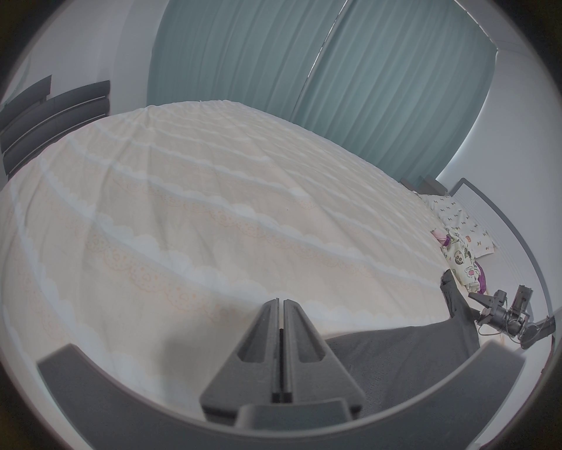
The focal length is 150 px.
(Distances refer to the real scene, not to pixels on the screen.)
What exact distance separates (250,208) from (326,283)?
0.360 ft

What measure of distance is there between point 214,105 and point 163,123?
0.431 metres

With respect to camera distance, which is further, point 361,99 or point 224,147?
point 361,99

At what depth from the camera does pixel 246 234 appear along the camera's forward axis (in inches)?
5.48

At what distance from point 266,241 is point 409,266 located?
10.19 inches

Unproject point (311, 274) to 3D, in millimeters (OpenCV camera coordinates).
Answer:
(29, 45, 135)

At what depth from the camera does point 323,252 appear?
0.161 m

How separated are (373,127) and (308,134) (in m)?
0.855

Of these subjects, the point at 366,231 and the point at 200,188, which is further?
the point at 366,231

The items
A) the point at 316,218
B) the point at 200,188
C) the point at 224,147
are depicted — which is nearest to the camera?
the point at 200,188

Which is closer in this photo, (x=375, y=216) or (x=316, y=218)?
(x=316, y=218)

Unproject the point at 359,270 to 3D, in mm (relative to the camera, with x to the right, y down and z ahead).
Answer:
(93, 53, 162)

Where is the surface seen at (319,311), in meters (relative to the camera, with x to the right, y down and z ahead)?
(0.032, 0.071, 0.113)

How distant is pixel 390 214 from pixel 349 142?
115.2 cm

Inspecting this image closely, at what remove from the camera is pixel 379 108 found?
0.938 meters

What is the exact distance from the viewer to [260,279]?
115mm

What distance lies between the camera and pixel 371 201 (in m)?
0.348

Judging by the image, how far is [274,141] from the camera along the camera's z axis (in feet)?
1.290

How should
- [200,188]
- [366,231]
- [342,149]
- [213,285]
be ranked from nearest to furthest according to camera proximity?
[213,285]
[200,188]
[366,231]
[342,149]

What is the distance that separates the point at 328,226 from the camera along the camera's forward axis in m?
0.197

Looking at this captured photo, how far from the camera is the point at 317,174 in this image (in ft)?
1.047

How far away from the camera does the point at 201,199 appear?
0.147 meters

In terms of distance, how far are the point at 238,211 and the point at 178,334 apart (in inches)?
4.65
